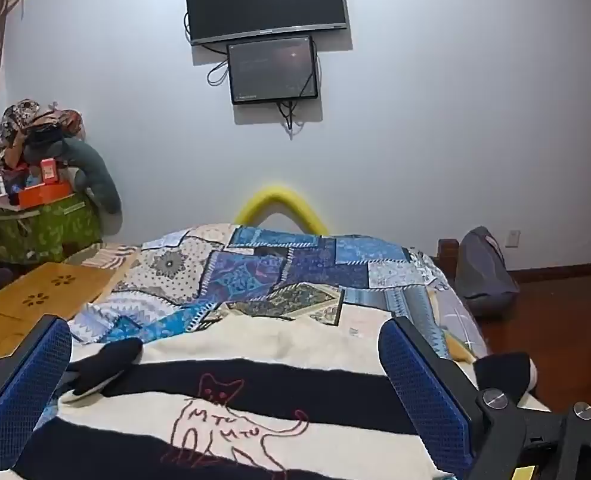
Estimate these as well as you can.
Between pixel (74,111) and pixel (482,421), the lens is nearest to pixel (482,421).
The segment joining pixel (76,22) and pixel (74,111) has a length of 0.54m.
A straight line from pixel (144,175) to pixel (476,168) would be 1.70m long.
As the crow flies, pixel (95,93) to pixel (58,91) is 0.28m.
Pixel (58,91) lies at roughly 1.66m from the camera.
